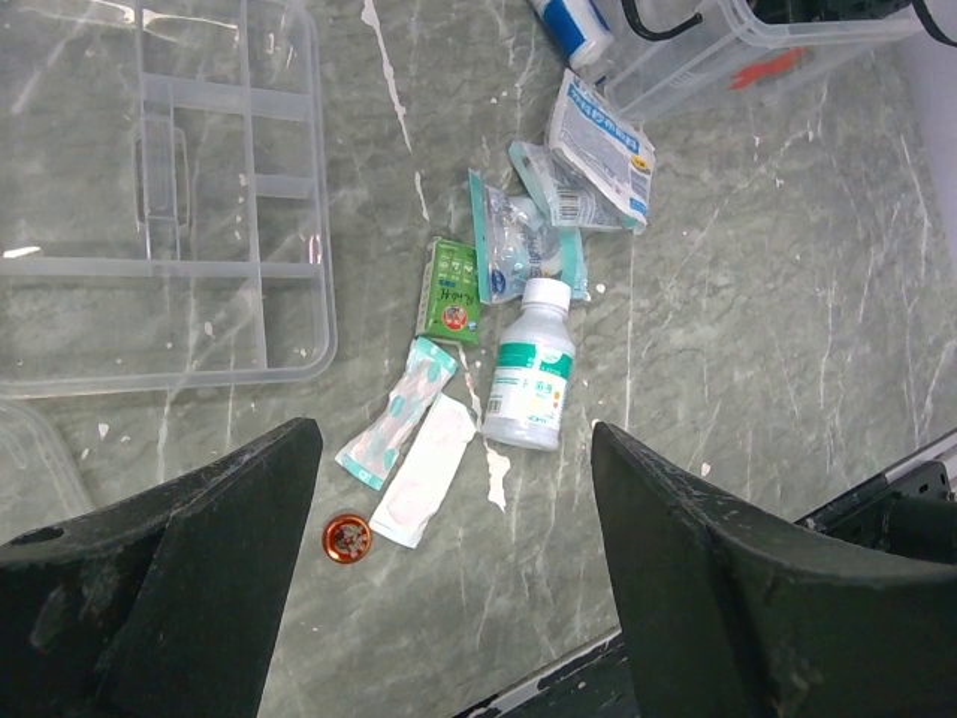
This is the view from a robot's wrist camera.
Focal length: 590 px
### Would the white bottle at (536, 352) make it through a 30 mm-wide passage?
No

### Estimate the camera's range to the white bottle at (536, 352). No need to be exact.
Looking through the camera, the white bottle at (536, 352) is about 334 mm away.

